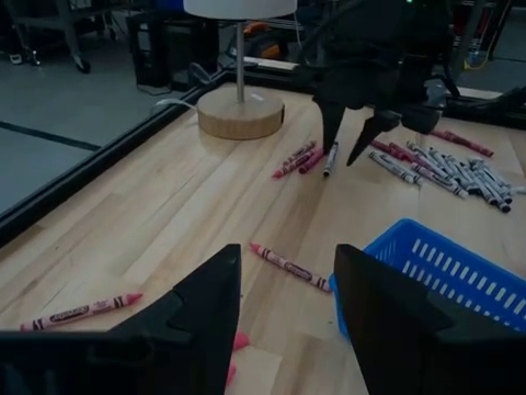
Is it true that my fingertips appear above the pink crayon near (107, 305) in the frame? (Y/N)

Y.

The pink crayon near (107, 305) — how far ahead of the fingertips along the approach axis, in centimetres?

14.8 centimetres.

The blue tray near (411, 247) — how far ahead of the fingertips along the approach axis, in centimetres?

18.3 centimetres.

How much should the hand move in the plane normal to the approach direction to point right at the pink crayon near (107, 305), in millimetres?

Left: 138 millimetres and down: 126 millimetres.

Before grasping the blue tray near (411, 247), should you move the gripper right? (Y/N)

Y.

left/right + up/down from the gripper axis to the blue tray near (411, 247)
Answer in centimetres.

Right: 12.1 centimetres and down: 9.0 centimetres.

